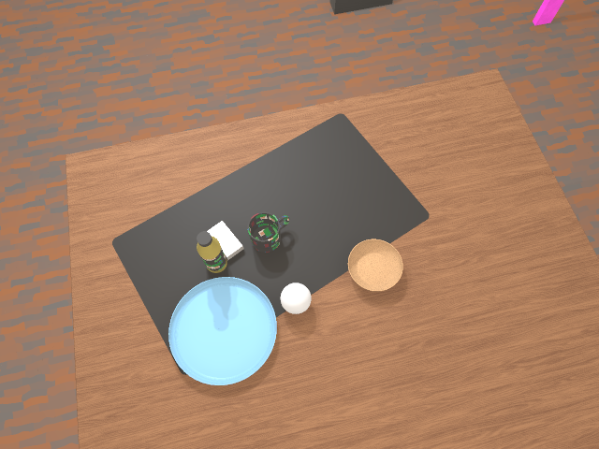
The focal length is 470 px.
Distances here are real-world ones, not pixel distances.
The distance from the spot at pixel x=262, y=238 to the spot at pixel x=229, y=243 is 7.9 cm.
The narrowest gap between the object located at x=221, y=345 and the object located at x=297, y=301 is 2.1 cm.
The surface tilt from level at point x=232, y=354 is 0°.
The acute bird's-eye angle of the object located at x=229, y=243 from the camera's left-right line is 51°.
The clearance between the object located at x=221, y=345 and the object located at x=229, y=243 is 4.8 cm.
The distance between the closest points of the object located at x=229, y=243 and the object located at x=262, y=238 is 2.2 cm.
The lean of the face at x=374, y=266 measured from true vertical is 90°.
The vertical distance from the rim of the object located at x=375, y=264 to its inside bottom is 2.7 cm.
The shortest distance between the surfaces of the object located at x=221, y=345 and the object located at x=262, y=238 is 8.3 cm.
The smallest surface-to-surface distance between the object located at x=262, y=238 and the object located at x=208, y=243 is 6.9 cm.
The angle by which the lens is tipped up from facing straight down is 24°.
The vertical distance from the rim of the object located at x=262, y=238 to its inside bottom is 6.6 cm.
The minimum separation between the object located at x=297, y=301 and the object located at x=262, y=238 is 10.2 cm.
